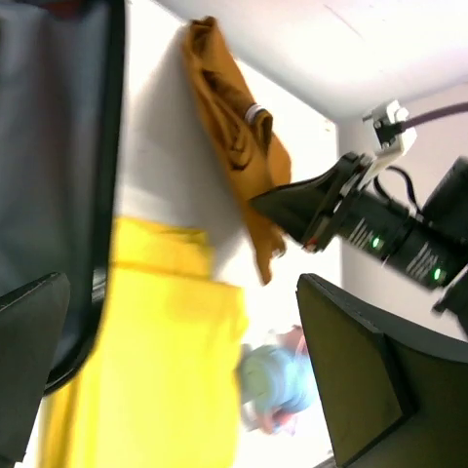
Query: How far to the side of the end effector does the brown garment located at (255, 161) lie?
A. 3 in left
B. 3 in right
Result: B
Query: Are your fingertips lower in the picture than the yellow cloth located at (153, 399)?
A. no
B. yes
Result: A
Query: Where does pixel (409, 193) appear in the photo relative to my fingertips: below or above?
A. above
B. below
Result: A
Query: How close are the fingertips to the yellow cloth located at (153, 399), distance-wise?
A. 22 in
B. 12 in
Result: B
